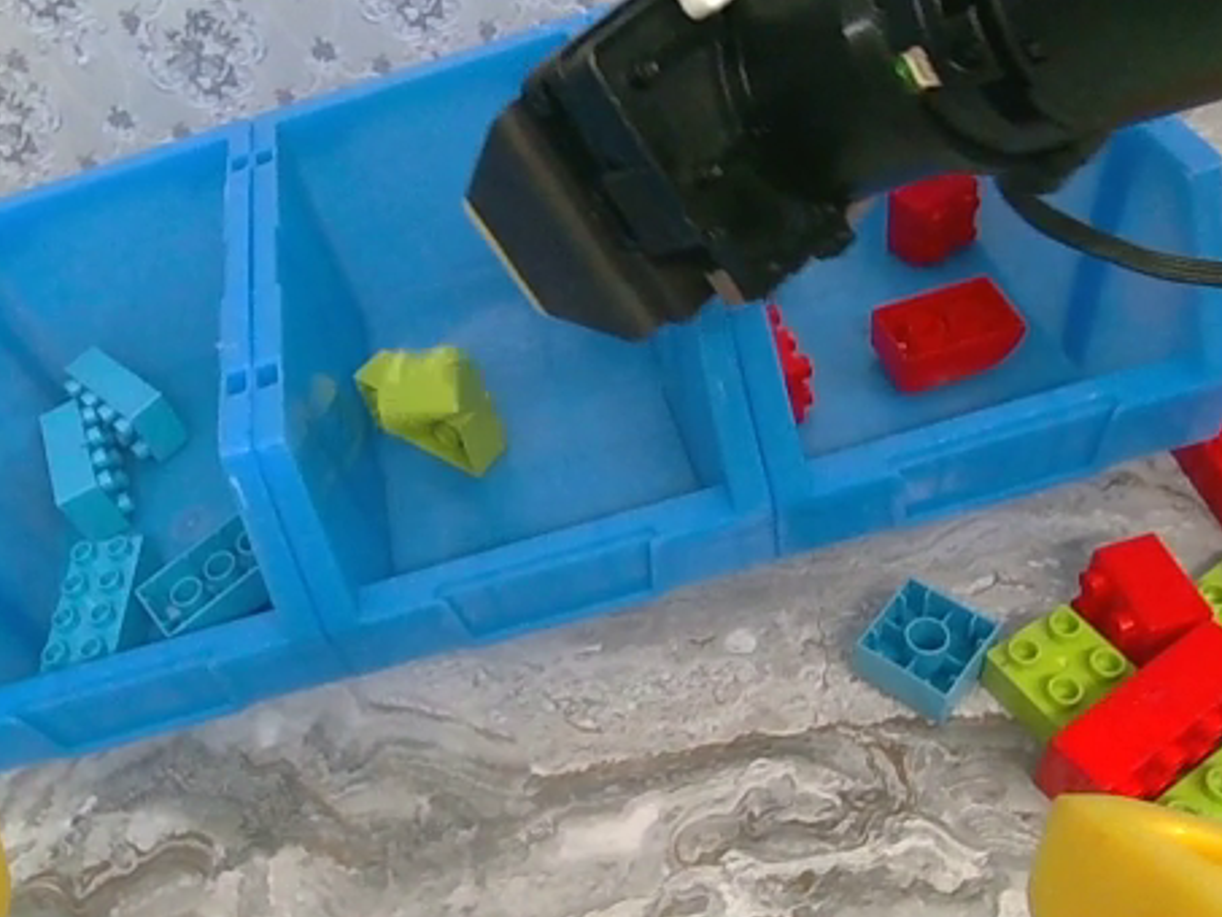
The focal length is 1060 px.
[request] Sweeping your eyes right to left across the picture, which one do you see second, the light blue studded plastic brick @ (111, 395) or the green brick @ (1053, 670)?
[reply] The light blue studded plastic brick
[request] If the camera moved only as far as the light blue studded plastic brick @ (111, 395) is away, would it still fall short of the green brick @ (1053, 670)?
[reply] No
[request] If the photo were flipped vertically, which side would the light blue studded plastic brick @ (111, 395) be on, right or left?
[reply] Left
[request] Suppose the green brick @ (1053, 670) were placed in the light blue studded plastic brick @ (111, 395)'s spot. Would it appear smaller in the camera image than it does now?
[reply] Yes
[request] If y increases upward from the bottom of the image, is the y of the light blue studded plastic brick @ (111, 395) minus the y of the green brick @ (1053, 670) positive or negative?
[reply] Positive
